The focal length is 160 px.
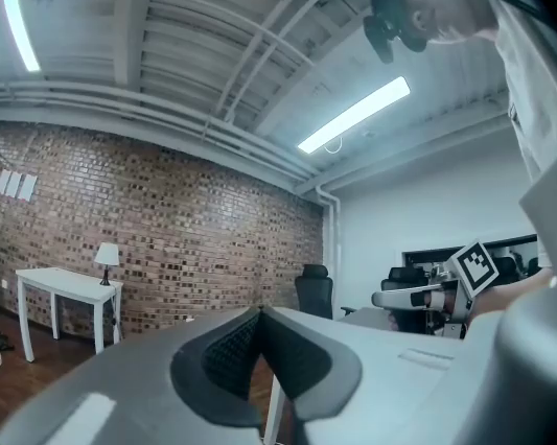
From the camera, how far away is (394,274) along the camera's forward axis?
5.462ft

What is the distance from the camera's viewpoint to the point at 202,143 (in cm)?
186.3

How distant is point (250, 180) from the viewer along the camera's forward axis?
225.2 centimetres

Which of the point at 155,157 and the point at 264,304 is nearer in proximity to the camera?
the point at 155,157

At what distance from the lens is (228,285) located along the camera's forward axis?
1.76 metres

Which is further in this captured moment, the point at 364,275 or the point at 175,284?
the point at 364,275

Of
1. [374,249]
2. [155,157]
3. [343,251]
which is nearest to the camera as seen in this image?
[155,157]

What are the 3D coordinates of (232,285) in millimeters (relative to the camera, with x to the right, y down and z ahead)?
(-552, 779, 1790)

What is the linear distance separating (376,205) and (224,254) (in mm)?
2340

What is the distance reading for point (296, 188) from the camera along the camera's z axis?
2757 mm

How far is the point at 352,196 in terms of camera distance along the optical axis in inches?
105.14

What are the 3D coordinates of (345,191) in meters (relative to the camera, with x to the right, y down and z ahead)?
(1.221, -0.562, 2.800)

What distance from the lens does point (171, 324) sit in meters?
1.26

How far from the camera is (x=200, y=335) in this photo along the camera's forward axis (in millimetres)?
57

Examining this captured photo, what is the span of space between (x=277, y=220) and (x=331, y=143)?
1.47 meters

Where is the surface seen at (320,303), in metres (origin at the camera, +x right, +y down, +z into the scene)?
(0.514, 0.954, 1.741)

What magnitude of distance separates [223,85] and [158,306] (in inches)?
100.97

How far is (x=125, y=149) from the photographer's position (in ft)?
4.08

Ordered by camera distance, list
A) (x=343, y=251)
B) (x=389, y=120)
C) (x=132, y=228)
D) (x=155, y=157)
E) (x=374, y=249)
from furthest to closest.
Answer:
(x=343, y=251) > (x=374, y=249) > (x=389, y=120) > (x=155, y=157) > (x=132, y=228)

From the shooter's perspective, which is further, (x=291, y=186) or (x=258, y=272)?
(x=291, y=186)

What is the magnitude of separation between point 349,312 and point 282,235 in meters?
1.39

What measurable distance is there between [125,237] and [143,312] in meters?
0.80

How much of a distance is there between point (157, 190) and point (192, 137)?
894 mm
